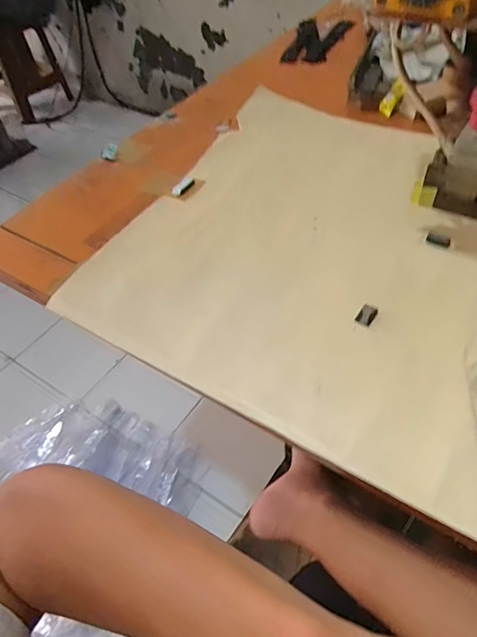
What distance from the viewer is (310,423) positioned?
1.208 feet

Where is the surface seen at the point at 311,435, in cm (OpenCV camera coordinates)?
(5.6, 9.0, 36.3)

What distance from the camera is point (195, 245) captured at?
50.6 cm

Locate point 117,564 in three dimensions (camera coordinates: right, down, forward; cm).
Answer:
(-6.5, 13.3, 25.2)

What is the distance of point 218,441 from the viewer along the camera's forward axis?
1.213 metres

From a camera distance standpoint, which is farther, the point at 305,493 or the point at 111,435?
the point at 111,435

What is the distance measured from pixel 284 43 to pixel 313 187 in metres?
0.499

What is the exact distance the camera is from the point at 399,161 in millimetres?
566

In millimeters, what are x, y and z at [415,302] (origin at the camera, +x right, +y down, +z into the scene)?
(166, -15, 439)

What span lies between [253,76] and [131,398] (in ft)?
3.531

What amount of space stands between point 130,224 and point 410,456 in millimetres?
379

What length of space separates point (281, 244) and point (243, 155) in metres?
0.189

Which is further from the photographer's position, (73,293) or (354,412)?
(73,293)

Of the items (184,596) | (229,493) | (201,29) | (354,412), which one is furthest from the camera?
(201,29)

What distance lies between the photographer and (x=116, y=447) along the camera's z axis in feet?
4.212

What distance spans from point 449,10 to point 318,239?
241 millimetres

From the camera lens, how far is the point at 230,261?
0.490 m

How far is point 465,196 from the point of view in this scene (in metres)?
0.404

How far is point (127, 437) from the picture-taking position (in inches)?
51.02

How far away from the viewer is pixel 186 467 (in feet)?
3.910

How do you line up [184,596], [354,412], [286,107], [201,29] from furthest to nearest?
1. [201,29]
2. [286,107]
3. [354,412]
4. [184,596]

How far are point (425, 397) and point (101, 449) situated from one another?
3.567 feet

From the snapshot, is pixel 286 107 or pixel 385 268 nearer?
pixel 385 268
